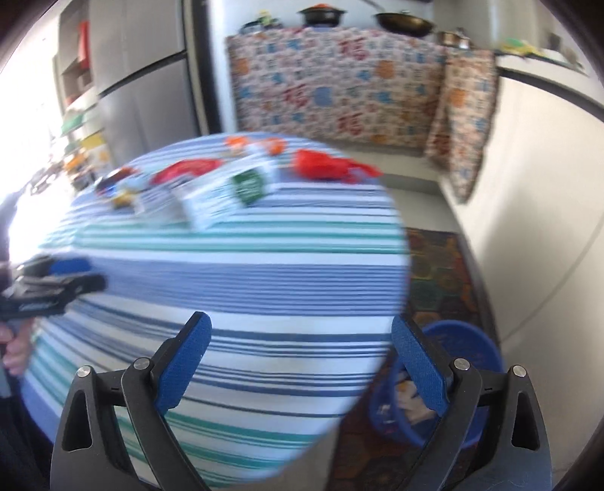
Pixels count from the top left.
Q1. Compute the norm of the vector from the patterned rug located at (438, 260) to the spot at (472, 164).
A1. 390 millimetres

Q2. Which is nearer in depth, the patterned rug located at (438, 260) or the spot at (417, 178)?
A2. The patterned rug located at (438, 260)

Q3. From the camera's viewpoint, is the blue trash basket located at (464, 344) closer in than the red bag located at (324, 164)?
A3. No

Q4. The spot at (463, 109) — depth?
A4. 589 millimetres

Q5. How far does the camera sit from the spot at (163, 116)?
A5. 941 millimetres

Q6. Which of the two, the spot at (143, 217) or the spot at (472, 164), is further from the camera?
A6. The spot at (472, 164)

